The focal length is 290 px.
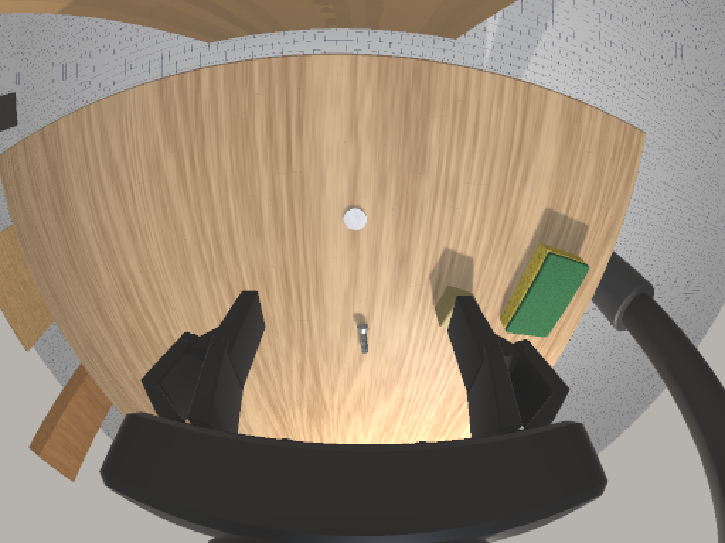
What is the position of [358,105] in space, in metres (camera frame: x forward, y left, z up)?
(0.205, 0.003, 0.131)

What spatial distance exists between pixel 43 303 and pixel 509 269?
2.926 metres

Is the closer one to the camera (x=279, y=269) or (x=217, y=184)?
(x=217, y=184)

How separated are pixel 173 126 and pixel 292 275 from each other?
19.0cm

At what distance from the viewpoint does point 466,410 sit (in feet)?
1.403

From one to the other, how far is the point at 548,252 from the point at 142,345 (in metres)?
0.563

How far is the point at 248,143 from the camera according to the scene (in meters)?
0.220

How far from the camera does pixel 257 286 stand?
0.297 m

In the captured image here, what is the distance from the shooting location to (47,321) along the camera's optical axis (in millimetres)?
1352

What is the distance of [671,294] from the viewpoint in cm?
144.5

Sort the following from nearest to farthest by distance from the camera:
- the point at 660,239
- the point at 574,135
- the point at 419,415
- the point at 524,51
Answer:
the point at 574,135 < the point at 419,415 < the point at 524,51 < the point at 660,239

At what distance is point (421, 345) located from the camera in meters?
0.341

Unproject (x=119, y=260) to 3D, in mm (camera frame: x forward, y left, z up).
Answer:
(280, 308, 13)

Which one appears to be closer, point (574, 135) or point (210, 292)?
point (574, 135)

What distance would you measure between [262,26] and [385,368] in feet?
3.585

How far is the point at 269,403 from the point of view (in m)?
0.418

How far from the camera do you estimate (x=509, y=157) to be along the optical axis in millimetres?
223
